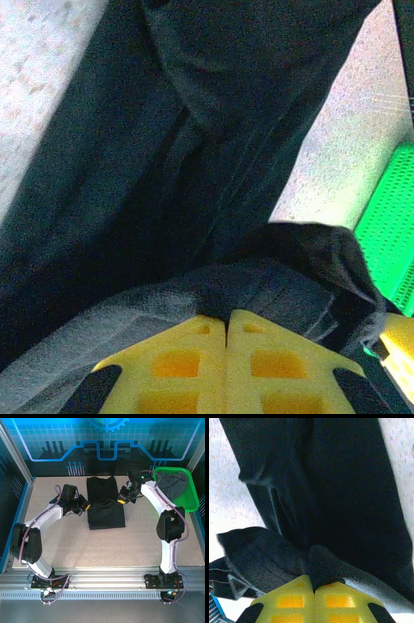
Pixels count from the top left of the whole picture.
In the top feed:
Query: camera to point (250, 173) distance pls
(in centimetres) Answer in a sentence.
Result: In camera coordinates, point (250, 173) has a depth of 28.0 cm.
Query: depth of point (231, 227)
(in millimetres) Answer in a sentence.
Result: Point (231, 227) appears at a camera distance of 289 mm.
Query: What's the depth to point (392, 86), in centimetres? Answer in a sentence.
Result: The camera sees point (392, 86) at a depth of 46.5 cm.
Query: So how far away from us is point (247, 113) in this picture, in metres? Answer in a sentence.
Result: Seen from the camera, point (247, 113) lies at a depth of 0.240 m.
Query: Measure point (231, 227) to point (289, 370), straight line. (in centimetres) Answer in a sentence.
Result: As the crow flies, point (231, 227) to point (289, 370) is 22.0 cm.
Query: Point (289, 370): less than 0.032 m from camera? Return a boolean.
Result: False
